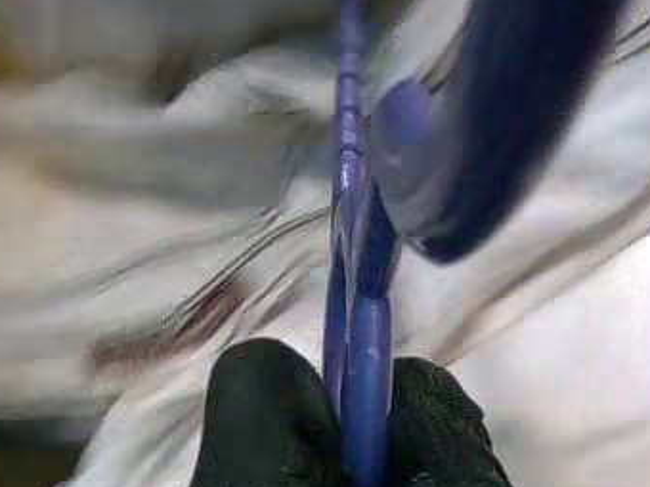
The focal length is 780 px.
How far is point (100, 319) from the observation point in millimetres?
283

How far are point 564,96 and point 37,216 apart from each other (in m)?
0.300

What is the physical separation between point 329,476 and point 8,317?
0.265 metres

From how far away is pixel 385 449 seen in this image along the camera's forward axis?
7.5 cm

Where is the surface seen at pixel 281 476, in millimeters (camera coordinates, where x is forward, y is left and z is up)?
(66, 4, -20)

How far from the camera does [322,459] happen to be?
6.9cm

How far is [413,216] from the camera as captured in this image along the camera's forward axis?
64 millimetres

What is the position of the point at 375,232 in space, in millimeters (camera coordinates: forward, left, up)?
(78, -5, 1)

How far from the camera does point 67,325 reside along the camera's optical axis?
0.286m

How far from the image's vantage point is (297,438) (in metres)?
0.071

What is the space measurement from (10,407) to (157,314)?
6.1cm

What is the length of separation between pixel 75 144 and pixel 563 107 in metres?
0.281

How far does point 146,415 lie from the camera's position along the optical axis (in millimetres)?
234

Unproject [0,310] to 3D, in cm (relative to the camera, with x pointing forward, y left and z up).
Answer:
(30.5, 13.1, -2.7)

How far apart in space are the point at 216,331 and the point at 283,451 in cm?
18.9

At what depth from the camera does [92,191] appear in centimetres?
30.6

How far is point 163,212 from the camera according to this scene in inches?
11.44

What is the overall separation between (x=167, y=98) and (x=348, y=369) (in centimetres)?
22.1
